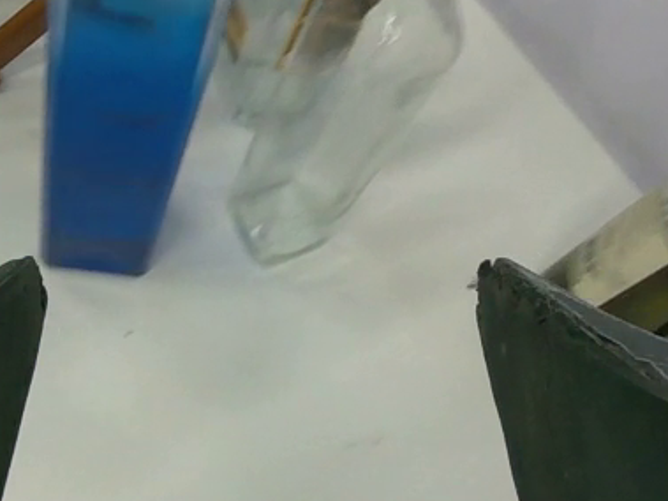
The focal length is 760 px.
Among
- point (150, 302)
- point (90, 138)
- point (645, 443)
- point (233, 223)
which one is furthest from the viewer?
point (233, 223)

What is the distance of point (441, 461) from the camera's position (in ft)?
1.445

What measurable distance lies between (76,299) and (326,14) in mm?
207

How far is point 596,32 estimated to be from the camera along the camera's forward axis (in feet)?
1.926

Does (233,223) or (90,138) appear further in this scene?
(233,223)

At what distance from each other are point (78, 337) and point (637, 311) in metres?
0.299

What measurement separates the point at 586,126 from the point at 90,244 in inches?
15.84

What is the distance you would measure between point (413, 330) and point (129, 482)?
18.8cm

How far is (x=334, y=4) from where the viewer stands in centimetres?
31.4

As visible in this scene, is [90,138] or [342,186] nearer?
[90,138]

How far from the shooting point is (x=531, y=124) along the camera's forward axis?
589mm

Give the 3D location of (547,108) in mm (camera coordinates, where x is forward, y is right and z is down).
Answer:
(603, 165, -111)

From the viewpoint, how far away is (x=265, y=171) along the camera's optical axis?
414 millimetres

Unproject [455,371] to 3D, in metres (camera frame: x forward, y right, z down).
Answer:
(0.470, 0.071, 0.071)

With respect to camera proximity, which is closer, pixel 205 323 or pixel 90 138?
pixel 90 138

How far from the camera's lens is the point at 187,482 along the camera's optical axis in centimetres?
38.7

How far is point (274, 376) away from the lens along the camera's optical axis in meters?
0.428

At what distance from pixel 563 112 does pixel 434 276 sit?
204 mm

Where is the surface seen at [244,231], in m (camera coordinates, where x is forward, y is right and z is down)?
(0.458, -0.055, -0.011)

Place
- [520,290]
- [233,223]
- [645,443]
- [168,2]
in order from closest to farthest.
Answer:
[645,443], [520,290], [168,2], [233,223]

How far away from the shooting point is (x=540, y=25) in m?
0.622

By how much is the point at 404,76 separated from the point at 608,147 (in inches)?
13.50

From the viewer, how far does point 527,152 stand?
1.886 feet
